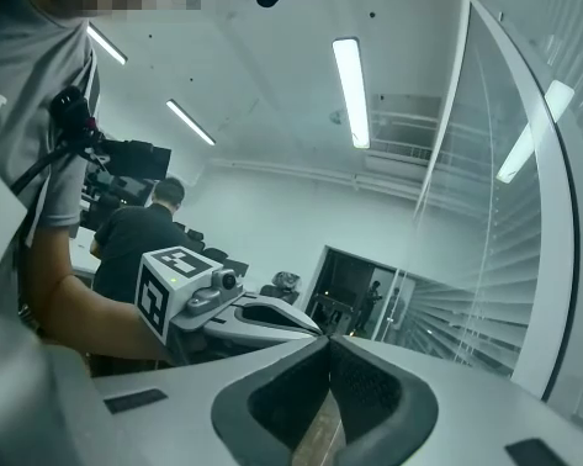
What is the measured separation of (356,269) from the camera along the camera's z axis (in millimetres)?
2972

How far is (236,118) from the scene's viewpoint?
3678mm

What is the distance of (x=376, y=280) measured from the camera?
9.251ft

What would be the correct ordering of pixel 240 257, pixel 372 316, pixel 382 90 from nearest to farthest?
pixel 382 90 < pixel 372 316 < pixel 240 257

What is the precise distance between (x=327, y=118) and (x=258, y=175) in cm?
206.4

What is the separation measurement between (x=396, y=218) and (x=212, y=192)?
14.173 ft

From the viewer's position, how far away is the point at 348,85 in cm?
138.3

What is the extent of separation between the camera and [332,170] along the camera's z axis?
10.211 feet

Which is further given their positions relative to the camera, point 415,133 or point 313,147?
point 313,147

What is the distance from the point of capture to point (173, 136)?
13.952 feet

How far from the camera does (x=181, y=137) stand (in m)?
4.410

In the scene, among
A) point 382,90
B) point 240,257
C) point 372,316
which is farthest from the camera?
point 240,257

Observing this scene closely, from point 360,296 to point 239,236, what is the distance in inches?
105.89

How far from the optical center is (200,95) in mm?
3331

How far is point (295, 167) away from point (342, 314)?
2.858 meters

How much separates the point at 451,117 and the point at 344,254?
2.566m

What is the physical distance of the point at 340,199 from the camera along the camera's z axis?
3.275 metres

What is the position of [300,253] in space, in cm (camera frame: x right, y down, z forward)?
(14.8, 36.3, 333.2)

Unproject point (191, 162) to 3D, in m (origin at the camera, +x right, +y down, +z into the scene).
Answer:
(-2.723, -1.901, 4.806)

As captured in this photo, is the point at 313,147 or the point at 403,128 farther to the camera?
the point at 313,147

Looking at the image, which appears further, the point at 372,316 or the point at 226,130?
the point at 226,130

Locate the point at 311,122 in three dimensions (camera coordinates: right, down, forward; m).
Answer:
(0.278, -1.909, 2.997)

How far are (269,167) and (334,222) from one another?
181.6cm
